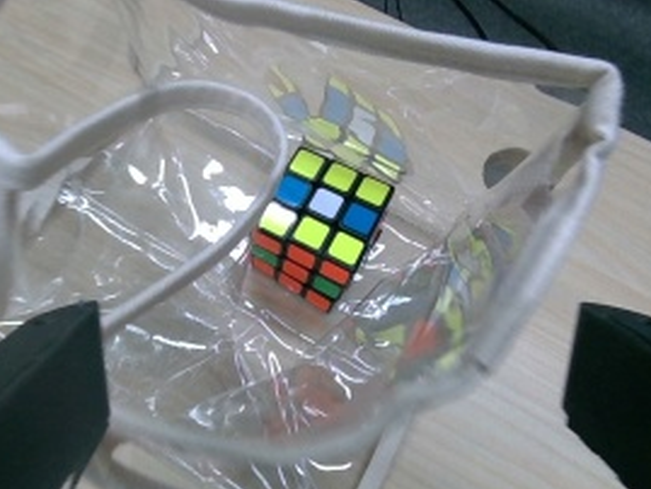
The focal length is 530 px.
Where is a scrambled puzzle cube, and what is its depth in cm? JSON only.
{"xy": [318, 233], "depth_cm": 27.2}
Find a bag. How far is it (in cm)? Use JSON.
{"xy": [243, 378], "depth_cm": 28.5}
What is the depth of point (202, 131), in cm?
34.8
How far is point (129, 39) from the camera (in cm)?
37.9
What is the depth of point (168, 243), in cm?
31.5
